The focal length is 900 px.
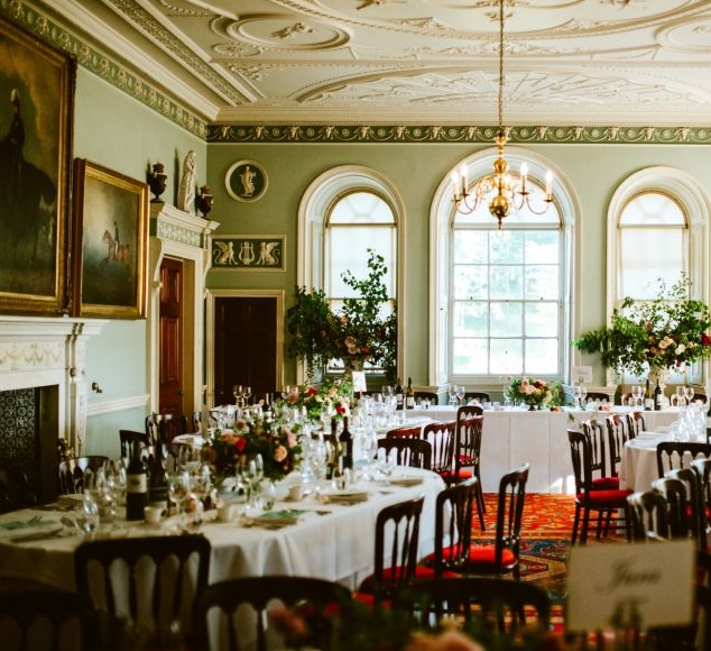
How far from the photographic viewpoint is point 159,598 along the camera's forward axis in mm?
3588

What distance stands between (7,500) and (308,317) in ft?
22.4

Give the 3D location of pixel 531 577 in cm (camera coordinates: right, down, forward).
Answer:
(126, 181, 646)

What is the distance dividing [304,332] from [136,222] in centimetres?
315

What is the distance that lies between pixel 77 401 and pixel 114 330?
1192mm

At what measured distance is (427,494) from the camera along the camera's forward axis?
535 cm

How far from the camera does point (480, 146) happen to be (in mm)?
11913

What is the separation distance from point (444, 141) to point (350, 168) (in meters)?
1.30

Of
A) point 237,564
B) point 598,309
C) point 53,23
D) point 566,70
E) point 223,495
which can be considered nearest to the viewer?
point 237,564

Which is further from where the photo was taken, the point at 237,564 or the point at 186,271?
the point at 186,271

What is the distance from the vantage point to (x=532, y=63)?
960 centimetres

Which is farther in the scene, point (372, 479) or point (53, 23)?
point (53, 23)

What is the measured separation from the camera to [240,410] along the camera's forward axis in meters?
8.79

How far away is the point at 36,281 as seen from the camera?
23.9 feet

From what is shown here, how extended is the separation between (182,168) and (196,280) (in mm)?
1388

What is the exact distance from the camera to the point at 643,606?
1.87 meters

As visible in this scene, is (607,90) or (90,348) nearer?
(90,348)

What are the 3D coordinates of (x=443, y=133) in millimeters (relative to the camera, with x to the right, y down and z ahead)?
(1164, -2543, 11910)

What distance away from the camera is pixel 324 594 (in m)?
2.74

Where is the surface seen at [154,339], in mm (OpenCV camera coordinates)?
(-2197, 153, 9854)

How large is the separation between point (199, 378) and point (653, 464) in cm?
606

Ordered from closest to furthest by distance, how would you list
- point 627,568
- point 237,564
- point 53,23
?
point 627,568 → point 237,564 → point 53,23

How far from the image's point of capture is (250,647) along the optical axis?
3927 mm
